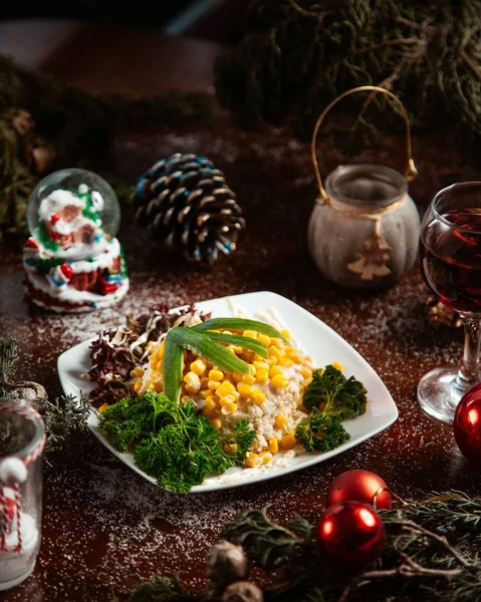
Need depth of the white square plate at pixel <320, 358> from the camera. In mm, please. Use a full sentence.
Seen from the camera, the white square plate at pixel <320, 358> lies at a depth of 1039mm.
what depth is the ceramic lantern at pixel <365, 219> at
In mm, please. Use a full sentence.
The z-distance from the camera to the ceramic lantern at pixel <365, 219> is 1117mm.
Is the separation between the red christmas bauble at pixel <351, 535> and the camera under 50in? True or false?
True
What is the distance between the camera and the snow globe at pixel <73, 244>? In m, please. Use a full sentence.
The distance from the camera to the snow globe at pixel <73, 244> is 1.124m.
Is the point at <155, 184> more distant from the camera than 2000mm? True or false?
False
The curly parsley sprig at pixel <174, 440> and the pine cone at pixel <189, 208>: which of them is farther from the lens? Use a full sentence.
When the curly parsley sprig at pixel <174, 440> and the pine cone at pixel <189, 208> are compared by camera distance, the farther is the pine cone.
